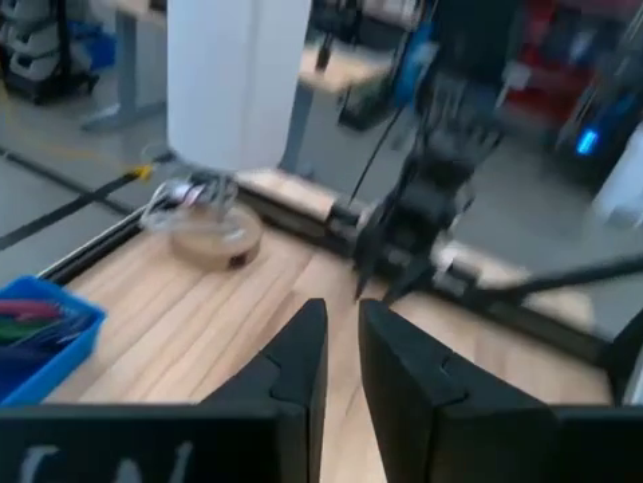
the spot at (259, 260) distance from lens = 2.2 ft
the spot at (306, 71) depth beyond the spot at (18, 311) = 4.7 ft
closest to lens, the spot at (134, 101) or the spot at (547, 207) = the spot at (134, 101)
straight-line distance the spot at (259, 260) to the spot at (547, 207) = 11.0 ft
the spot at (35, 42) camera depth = 8.6 ft
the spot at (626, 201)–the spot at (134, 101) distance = 12.3 ft
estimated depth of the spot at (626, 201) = 11.3 ft
